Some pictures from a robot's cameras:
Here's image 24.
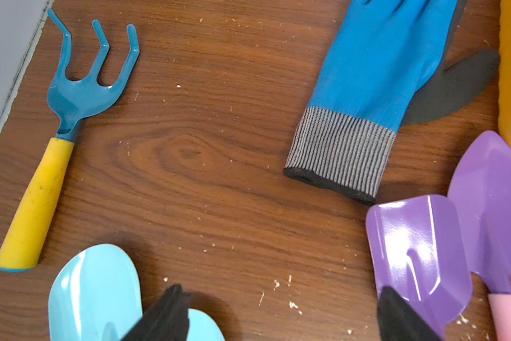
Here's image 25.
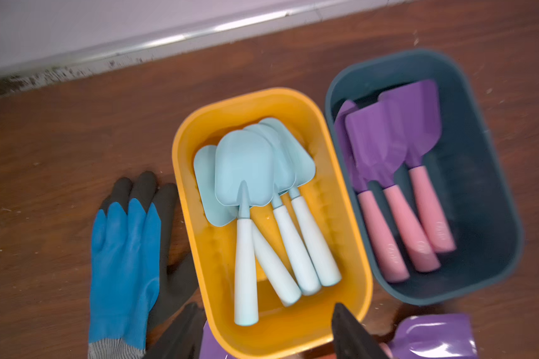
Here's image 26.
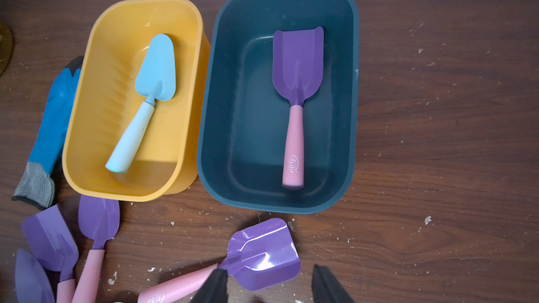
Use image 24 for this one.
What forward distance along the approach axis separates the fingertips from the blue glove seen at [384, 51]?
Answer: About 184 mm.
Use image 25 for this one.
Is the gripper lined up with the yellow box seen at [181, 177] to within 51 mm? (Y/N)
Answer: N.
